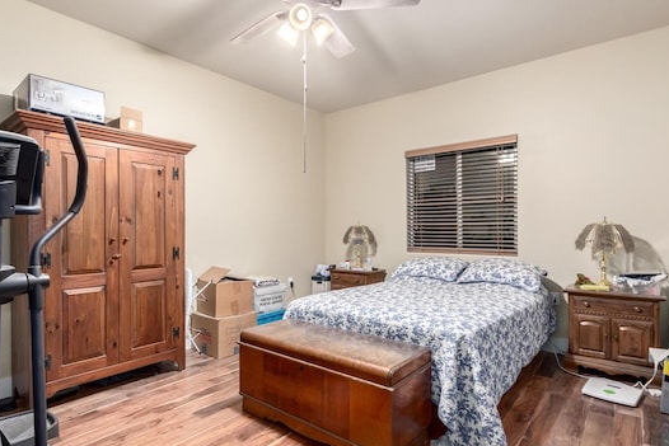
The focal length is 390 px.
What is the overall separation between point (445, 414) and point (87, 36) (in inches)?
144

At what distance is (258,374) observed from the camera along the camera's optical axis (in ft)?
7.80

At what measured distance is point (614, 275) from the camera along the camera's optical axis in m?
3.44

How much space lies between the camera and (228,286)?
3551 mm

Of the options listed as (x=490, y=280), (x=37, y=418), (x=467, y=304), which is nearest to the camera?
(x=37, y=418)

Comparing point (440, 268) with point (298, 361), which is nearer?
point (298, 361)

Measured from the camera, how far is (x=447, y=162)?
443cm

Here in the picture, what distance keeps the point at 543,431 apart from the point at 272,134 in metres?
3.82

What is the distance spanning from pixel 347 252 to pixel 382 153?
52.9 inches

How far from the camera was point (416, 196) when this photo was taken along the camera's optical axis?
4.67 meters

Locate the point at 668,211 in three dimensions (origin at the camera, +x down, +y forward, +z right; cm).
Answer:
(-9, 325, 266)

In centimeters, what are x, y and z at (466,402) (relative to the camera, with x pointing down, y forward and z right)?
(93, 204, 68)

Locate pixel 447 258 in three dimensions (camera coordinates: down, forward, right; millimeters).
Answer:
(374, 4141, 1166)

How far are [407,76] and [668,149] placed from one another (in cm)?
232

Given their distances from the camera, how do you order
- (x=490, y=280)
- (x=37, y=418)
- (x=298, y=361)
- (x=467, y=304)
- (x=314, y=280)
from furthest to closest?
(x=314, y=280) > (x=490, y=280) > (x=467, y=304) > (x=298, y=361) > (x=37, y=418)

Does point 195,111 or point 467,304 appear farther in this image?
point 195,111

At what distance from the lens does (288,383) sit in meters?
2.22

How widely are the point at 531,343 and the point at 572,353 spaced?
1.88 feet

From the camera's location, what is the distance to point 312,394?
2108 mm

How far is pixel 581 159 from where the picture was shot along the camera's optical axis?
362cm

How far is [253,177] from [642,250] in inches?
145

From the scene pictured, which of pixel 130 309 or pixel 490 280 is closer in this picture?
pixel 130 309

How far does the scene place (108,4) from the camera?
2.80 metres
